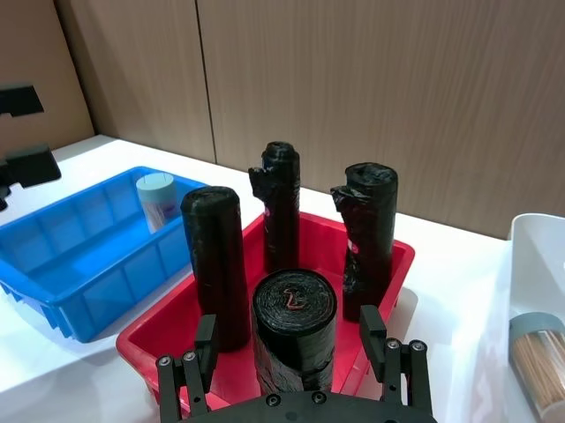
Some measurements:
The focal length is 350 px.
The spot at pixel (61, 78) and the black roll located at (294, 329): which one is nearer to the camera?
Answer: black roll located at (294, 329)
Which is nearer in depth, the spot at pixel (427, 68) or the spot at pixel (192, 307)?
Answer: spot at pixel (192, 307)
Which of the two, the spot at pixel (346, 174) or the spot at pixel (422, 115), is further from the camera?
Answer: spot at pixel (422, 115)
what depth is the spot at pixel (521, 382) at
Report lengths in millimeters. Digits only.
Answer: 304
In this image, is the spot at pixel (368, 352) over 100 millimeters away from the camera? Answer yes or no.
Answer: yes
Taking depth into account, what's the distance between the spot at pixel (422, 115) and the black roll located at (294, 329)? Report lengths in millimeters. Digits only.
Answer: 401
